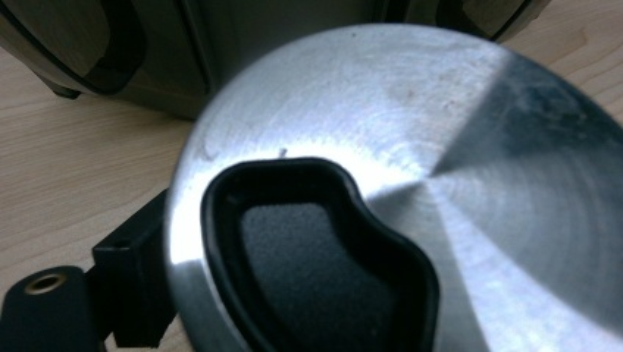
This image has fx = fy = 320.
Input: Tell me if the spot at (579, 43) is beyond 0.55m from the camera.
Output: no
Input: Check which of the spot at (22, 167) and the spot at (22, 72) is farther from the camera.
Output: the spot at (22, 72)
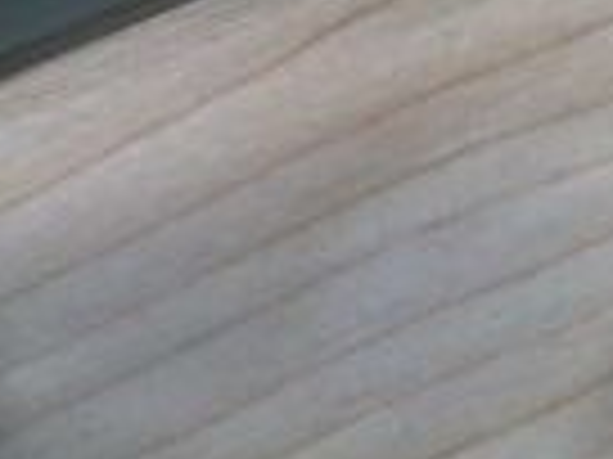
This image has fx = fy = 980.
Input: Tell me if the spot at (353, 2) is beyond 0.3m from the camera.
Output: no
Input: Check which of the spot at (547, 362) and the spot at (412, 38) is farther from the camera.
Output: the spot at (412, 38)
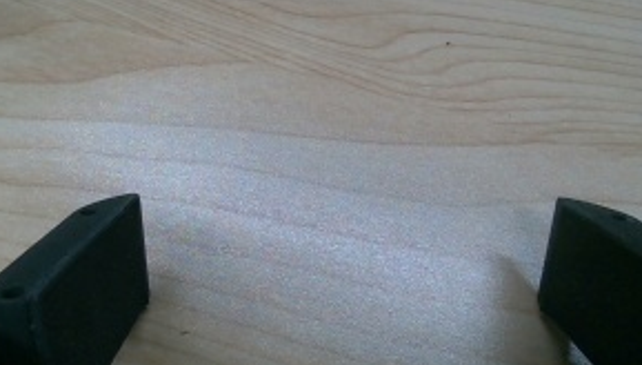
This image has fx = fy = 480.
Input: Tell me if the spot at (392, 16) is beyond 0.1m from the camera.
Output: yes
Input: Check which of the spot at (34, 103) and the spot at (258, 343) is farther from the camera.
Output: the spot at (34, 103)
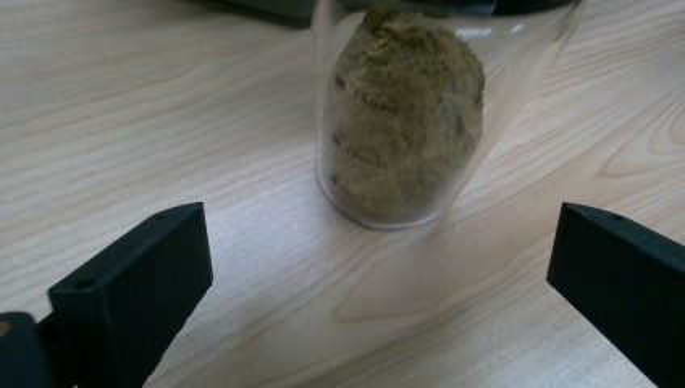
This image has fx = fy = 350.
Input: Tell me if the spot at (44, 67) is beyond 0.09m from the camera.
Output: yes
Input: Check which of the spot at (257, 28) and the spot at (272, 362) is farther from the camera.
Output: the spot at (257, 28)
